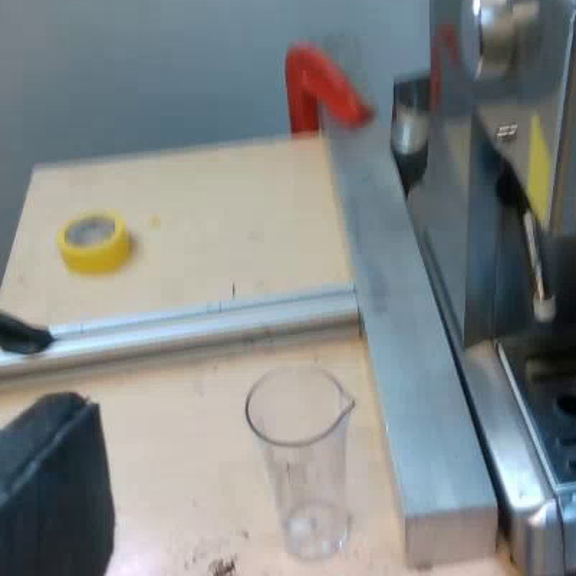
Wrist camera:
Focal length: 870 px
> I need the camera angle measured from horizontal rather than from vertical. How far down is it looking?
43 degrees
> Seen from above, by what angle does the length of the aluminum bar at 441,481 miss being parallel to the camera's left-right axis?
86 degrees
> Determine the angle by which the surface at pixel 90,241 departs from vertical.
90 degrees
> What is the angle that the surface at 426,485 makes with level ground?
1 degree
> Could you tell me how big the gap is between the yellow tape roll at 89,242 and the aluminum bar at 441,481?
17 cm
